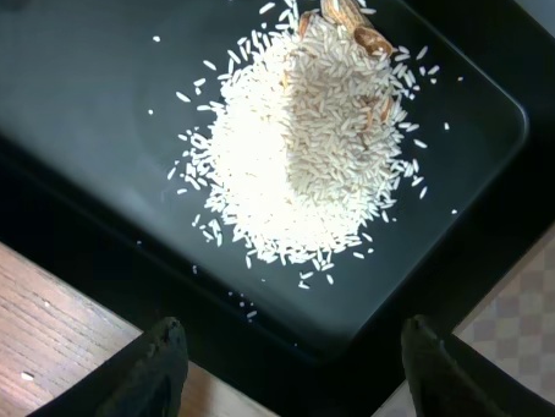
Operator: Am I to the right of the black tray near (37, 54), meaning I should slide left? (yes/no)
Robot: Yes.
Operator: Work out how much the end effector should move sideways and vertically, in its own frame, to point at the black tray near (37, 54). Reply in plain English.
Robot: To line the gripper up with the black tray near (37, 54) in its own frame, it should move 4.5 in to the left and 2.1 in up.
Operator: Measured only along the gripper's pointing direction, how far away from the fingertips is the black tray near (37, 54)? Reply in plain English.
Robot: Depth-wise, along the approach, the black tray near (37, 54) lies in front of the fingers by 4.6 in.
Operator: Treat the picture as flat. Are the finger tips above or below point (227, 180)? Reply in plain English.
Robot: In the picture, the finger tips are below point (227, 180).
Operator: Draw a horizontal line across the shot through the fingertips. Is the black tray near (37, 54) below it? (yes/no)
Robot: No.
